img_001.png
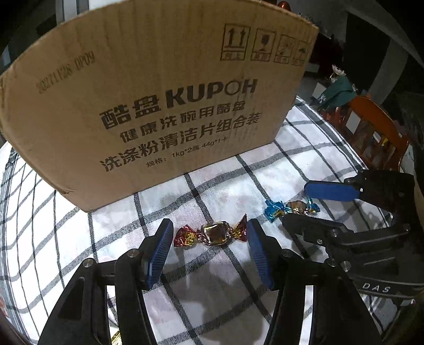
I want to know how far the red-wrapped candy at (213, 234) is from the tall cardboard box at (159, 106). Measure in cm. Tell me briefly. The distance is about 9.4cm.
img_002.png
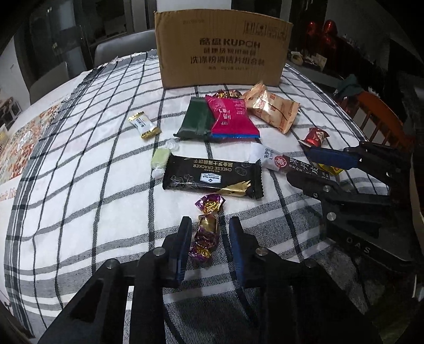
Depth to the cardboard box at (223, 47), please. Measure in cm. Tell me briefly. Around 19.9cm.
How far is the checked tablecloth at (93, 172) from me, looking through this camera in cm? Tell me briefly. Its depth is about 16.0cm.
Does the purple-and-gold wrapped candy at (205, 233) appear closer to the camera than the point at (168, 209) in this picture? Yes
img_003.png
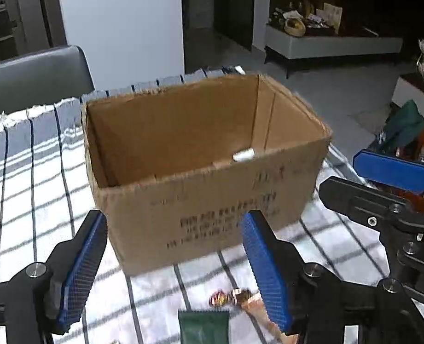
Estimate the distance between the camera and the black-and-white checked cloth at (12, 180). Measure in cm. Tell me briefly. Its depth is about 39.3cm.
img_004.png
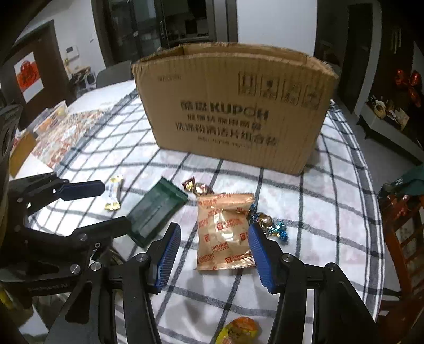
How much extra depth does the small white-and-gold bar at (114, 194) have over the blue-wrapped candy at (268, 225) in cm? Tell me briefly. Around 4.6cm deeper.
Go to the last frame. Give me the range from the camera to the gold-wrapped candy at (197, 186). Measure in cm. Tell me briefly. It's 19.7cm away.
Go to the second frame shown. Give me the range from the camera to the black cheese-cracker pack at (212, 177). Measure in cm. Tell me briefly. It's about 14.9cm away.
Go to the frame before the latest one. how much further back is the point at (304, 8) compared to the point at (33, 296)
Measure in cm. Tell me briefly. By about 215.6cm.
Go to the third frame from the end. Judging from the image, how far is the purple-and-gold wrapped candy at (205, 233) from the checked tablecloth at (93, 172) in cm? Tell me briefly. About 15.3cm.
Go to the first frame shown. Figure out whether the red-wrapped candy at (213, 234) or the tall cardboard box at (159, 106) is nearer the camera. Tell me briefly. The tall cardboard box is closest.
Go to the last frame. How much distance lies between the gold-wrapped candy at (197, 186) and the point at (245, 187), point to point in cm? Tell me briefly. Roughly 6.2cm.
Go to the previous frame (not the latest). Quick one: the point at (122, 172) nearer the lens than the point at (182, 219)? No
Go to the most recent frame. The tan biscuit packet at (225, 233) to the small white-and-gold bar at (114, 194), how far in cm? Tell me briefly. Around 17.1cm.
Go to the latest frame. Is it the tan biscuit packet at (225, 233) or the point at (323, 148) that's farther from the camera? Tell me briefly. Probably the point at (323, 148).
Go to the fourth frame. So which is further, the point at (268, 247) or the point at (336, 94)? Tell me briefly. The more distant is the point at (336, 94).
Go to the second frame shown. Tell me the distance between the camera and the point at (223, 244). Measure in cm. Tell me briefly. About 12.5cm.
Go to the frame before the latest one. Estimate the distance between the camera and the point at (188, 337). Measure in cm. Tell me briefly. Depth: 25.0cm.
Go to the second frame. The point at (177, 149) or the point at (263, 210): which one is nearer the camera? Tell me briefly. The point at (263, 210) is closer to the camera.
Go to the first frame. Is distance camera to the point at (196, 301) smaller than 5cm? No
